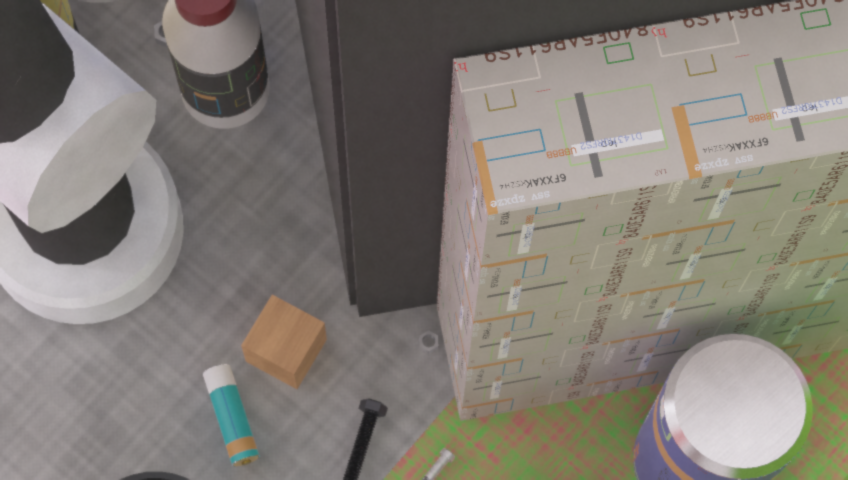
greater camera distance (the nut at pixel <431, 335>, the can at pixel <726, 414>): the nut
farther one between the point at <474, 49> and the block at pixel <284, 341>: the block at pixel <284, 341>
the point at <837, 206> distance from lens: 71.8 cm
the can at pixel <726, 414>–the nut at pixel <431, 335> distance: 18.7 cm
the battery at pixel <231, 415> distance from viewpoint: 92.2 cm
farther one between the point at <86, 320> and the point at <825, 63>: the point at <86, 320>
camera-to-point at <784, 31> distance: 67.2 cm
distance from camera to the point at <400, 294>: 93.1 cm
